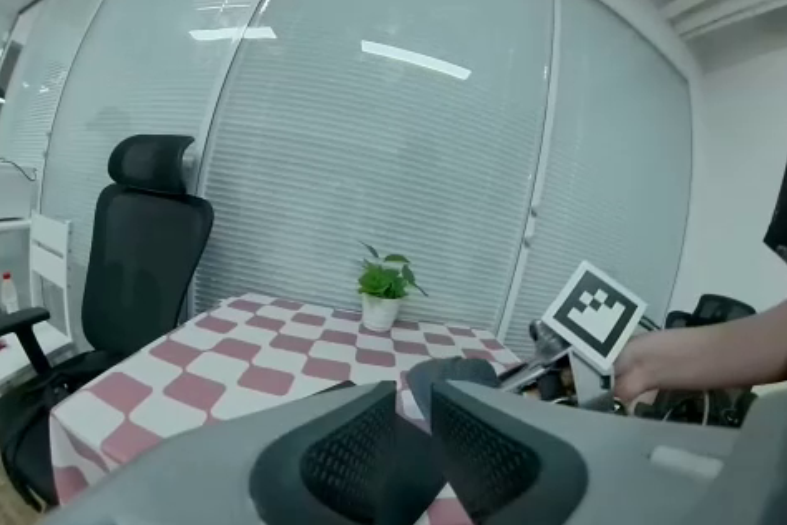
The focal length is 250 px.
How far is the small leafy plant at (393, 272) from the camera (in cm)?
69.2
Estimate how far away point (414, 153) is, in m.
0.74
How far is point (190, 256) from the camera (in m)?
0.53
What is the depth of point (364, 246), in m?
0.76
